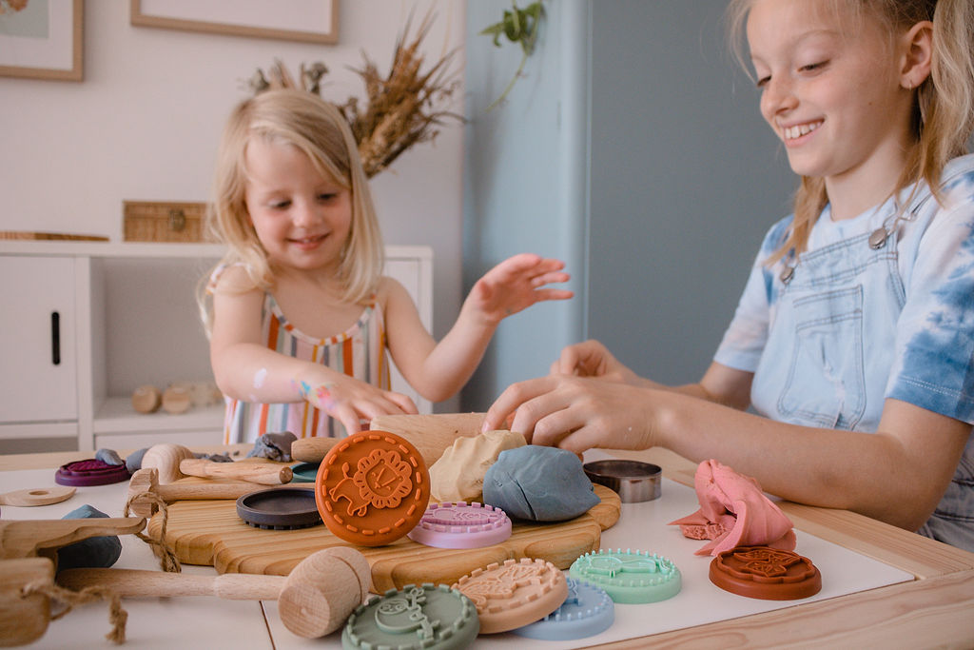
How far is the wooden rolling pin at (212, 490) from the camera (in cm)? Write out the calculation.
Opposite edges: (143, 469), (280, 486)
True size: about 10.9 cm
Size in the image = sqrt((280 - 143)^2 + (486 - 469)^2) = 138 px
Focal length: about 710 px
Distance from the camera = focal length * true size / size in the image = 710 * 10.9 / 138 = 56.1 cm
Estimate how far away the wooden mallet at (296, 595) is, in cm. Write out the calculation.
Opposite edges: (60, 584), (366, 558)
True size: about 16.3 cm
Size in the image = sqrt((366 - 60)^2 + (584 - 558)^2) = 307 px
Distance from the camera = focal length * true size / size in the image = 710 * 16.3 / 307 = 37.7 cm
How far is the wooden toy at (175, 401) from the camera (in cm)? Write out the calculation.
Opposite edges: (161, 399), (193, 400)
True size: about 8.4 cm
Size in the image = sqrt((193 - 161)^2 + (400 - 399)^2) = 32 px
Distance from the camera = focal length * true size / size in the image = 710 * 8.4 / 32 = 186.4 cm
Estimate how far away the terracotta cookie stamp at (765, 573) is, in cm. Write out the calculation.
Opposite edges: (708, 574), (820, 574)
True size: about 6.8 cm
Size in the image = 820 - 708 = 112 px
Distance from the camera = focal length * true size / size in the image = 710 * 6.8 / 112 = 43.1 cm
